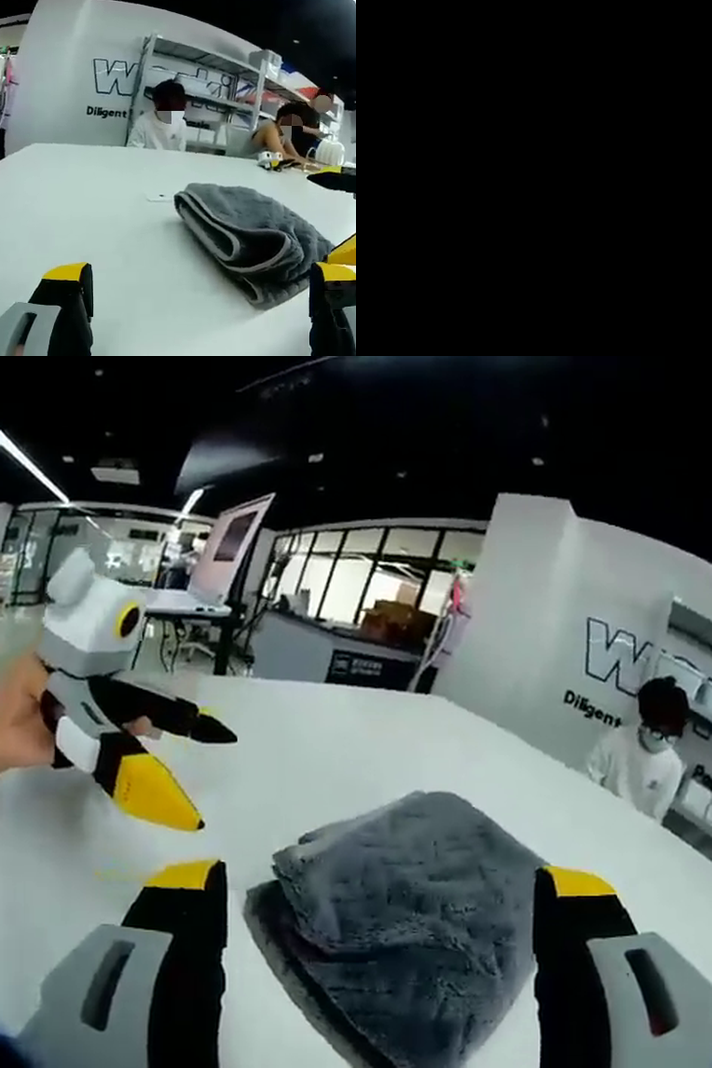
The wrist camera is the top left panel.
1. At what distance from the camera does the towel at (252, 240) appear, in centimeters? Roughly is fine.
18
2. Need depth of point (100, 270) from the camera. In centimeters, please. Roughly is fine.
17
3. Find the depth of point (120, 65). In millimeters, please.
2192
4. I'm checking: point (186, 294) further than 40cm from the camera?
Nope
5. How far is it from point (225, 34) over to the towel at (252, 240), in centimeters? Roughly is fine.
347
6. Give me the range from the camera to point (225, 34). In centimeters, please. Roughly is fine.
255
